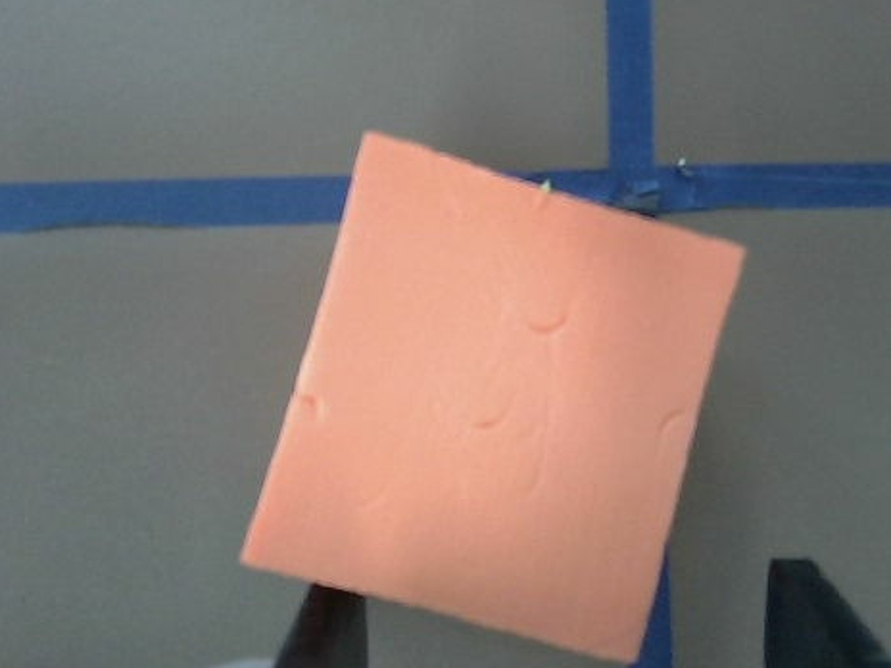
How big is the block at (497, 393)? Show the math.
Real span ≈ 6.3 cm
Edge pixels: (438, 611), (552, 192)
Span in pixels = √((552 - 438)² + (611 - 192)²) = 434 px
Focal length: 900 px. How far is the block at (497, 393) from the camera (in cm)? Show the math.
Depth = focal length × real span / span in pixels = 900 × 6.3 / 434 = 13.1 cm
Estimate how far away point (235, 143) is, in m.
0.189
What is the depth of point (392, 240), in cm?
12.8
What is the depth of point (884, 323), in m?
0.205
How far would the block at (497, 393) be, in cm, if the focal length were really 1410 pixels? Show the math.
Depth = focal length × real span / span in pixels = 1410 × 6.3 / 434 = 20.5 cm
